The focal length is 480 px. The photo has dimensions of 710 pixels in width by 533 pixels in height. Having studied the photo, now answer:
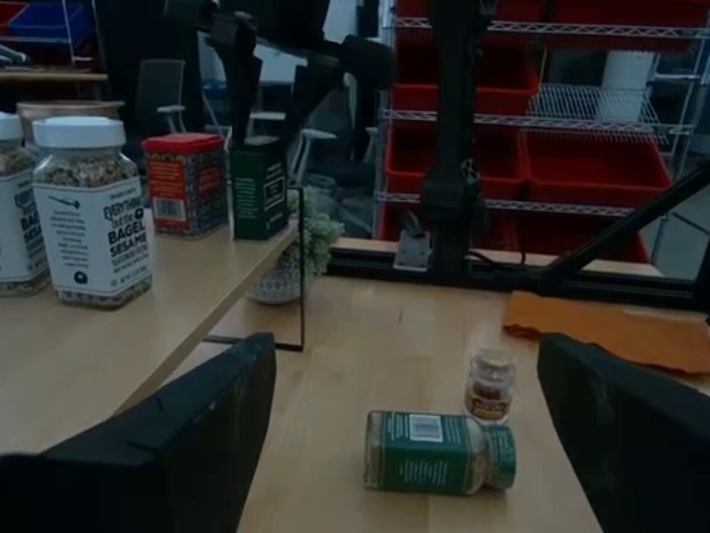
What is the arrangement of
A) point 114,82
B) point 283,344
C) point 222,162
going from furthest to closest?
point 114,82 > point 283,344 > point 222,162

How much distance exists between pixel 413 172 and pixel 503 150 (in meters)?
0.443

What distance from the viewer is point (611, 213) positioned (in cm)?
193.2

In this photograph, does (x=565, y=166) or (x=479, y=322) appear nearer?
(x=479, y=322)

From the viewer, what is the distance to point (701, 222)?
3237mm

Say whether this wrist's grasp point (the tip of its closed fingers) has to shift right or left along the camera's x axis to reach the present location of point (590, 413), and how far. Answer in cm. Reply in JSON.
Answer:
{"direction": "right", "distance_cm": 3.0}

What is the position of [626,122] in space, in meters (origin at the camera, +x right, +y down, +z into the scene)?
(1.191, -0.633, 2.064)

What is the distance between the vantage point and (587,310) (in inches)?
24.44

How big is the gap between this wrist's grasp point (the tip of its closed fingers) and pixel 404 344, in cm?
44.3

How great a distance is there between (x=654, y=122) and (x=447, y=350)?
2.049 meters

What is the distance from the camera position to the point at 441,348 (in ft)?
1.762

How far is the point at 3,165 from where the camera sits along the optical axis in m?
0.278

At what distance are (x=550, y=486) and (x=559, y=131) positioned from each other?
2.008m

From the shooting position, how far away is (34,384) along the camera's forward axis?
0.219 meters

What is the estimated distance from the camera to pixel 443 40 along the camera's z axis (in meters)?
0.574

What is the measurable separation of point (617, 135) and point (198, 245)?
2140mm

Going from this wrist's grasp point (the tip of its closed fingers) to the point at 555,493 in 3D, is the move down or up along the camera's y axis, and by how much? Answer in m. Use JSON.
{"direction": "down", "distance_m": 0.149}

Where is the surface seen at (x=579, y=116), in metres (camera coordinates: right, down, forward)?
(0.989, -0.663, 2.085)

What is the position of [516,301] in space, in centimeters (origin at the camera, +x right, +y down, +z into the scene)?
(21.7, 4.7, 63.7)

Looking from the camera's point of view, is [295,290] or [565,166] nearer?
[295,290]

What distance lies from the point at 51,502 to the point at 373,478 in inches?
13.01

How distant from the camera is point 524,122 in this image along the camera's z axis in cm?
198.9

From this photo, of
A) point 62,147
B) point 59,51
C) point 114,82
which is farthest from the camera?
point 59,51

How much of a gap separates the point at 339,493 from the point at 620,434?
1.006 feet

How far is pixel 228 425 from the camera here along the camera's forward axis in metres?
0.078

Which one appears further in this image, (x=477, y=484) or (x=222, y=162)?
(x=222, y=162)

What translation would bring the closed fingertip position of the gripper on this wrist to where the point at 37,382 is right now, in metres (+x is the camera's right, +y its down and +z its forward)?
(-0.158, 0.033, 0.111)
